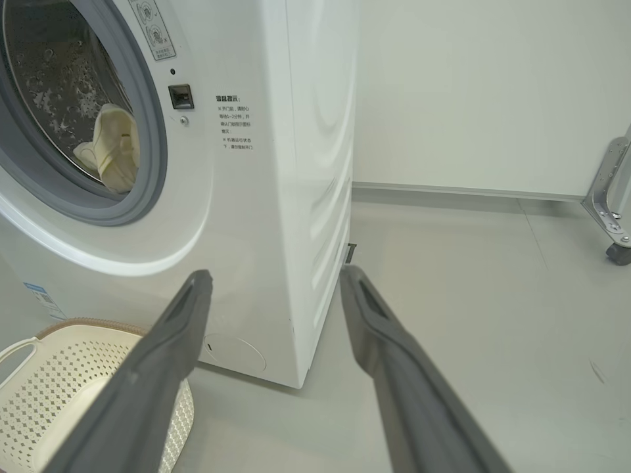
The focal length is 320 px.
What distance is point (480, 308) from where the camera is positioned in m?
0.701

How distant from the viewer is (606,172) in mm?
873

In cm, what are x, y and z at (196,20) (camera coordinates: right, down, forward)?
(-9.0, -16.4, 23.5)

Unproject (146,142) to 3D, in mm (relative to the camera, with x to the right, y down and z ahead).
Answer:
(-180, -101, 328)

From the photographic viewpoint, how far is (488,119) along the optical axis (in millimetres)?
846

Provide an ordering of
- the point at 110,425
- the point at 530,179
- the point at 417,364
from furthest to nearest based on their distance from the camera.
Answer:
the point at 530,179
the point at 417,364
the point at 110,425

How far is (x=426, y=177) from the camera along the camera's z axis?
3.134 feet

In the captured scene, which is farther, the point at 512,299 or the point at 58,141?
the point at 512,299

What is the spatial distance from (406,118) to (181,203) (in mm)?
684

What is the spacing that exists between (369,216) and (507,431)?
619 mm

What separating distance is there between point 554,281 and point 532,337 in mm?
191

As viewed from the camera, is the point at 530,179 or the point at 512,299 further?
the point at 530,179

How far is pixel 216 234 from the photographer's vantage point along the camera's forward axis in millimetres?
361

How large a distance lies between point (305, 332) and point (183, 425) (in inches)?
8.69

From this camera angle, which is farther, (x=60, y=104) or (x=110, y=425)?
(x=60, y=104)

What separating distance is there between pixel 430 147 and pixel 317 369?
25.40 inches

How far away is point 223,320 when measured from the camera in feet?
1.515

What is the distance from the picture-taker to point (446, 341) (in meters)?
0.638

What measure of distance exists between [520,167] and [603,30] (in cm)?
32.3

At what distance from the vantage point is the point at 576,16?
706 millimetres

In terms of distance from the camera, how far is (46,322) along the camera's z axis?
687 millimetres

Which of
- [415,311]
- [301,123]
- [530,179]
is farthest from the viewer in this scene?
[530,179]

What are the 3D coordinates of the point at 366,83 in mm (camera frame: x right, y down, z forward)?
(126, -383, 831)
